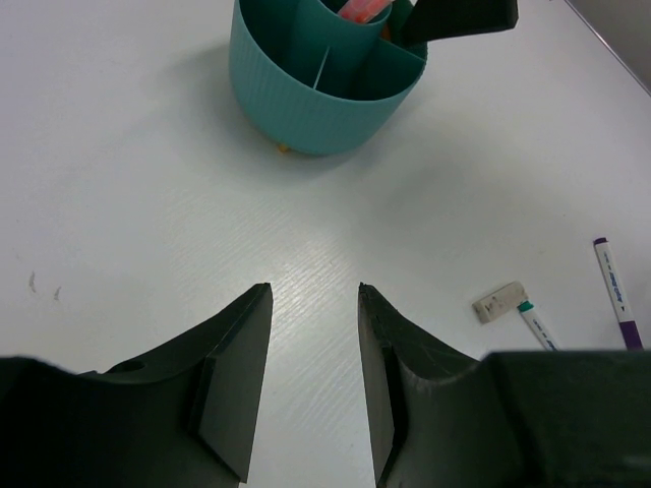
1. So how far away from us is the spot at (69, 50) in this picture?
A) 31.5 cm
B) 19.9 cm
A
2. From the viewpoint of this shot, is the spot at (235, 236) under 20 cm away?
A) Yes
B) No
B
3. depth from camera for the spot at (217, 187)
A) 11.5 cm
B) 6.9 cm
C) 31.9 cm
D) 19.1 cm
C
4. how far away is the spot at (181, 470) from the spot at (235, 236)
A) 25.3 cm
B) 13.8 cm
A
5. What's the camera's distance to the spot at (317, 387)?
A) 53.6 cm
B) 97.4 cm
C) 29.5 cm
C
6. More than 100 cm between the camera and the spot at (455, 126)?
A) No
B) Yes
A
